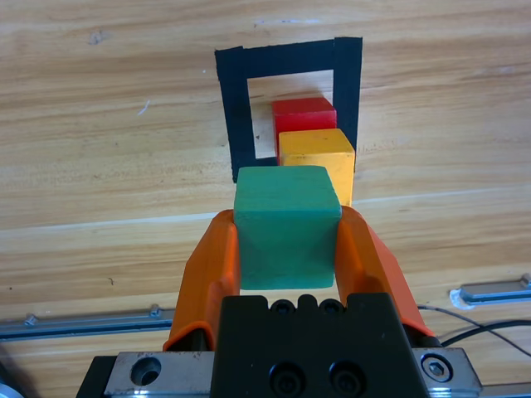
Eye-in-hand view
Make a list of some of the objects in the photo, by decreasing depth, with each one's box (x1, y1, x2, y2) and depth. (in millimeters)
1. metal rail: [0, 304, 174, 342]; 338 mm
2. metal rail: [460, 274, 531, 305]; 331 mm
3. black tape square: [215, 37, 363, 182]; 229 mm
4. red cube: [272, 97, 337, 159]; 208 mm
5. yellow cube: [279, 129, 355, 206]; 184 mm

